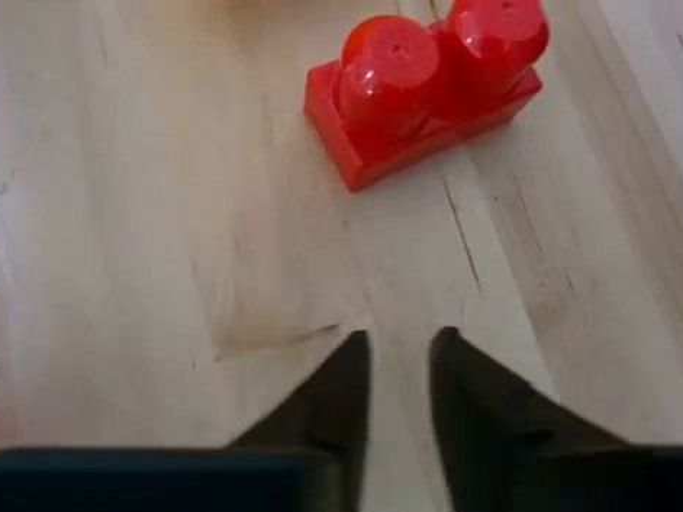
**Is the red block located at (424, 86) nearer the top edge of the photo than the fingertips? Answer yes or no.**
Yes

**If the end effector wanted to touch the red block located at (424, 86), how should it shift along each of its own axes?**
Right by 6mm, up by 57mm, forward by 25mm

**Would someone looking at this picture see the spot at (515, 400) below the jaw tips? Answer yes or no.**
Yes

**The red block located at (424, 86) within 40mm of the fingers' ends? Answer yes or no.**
No

